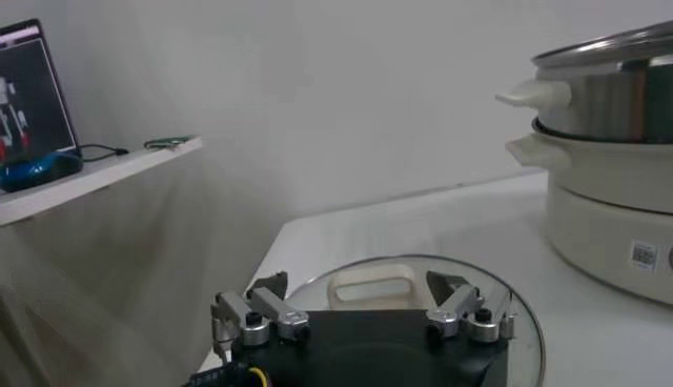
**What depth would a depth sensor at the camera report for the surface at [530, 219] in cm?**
49.6 cm

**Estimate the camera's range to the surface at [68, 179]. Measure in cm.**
37.5 cm

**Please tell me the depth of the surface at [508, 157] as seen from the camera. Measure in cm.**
65.3 cm

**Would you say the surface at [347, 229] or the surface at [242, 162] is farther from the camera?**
the surface at [242, 162]

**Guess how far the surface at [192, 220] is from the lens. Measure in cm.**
76.5 cm

